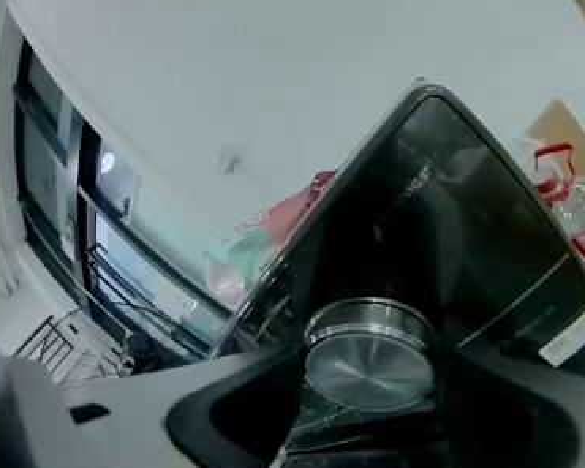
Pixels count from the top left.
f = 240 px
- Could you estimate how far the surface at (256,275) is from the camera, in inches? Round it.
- Along the camera's viewing axis, the surface at (256,275) is 12 in out.
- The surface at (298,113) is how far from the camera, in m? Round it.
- The surface at (298,113) has a depth from the camera of 0.78 m.
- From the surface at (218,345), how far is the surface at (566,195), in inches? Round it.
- The segment joining the surface at (218,345) and the surface at (566,195) has a length of 24 in.
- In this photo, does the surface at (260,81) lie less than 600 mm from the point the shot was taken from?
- No
